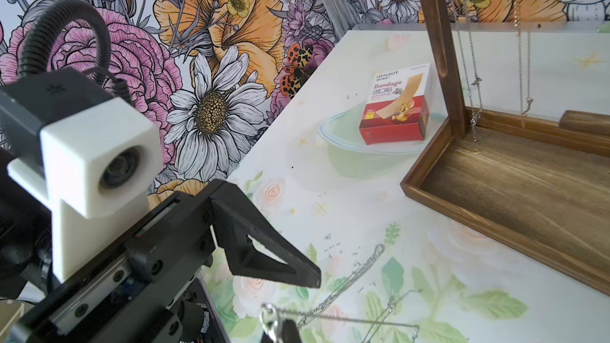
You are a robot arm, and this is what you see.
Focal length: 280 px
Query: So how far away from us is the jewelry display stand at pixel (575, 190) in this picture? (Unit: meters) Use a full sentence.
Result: Seen from the camera, the jewelry display stand at pixel (575, 190) lies at a depth of 0.327 meters.
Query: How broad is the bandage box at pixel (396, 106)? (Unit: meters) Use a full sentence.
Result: The width of the bandage box at pixel (396, 106) is 0.109 meters.
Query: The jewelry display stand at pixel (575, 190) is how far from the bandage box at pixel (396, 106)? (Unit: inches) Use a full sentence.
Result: The actual distance between the bandage box at pixel (396, 106) and the jewelry display stand at pixel (575, 190) is close to 9.8 inches.
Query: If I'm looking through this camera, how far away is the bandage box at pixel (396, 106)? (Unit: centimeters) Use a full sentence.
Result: The bandage box at pixel (396, 106) lies at roughly 49.2 centimeters from the camera.
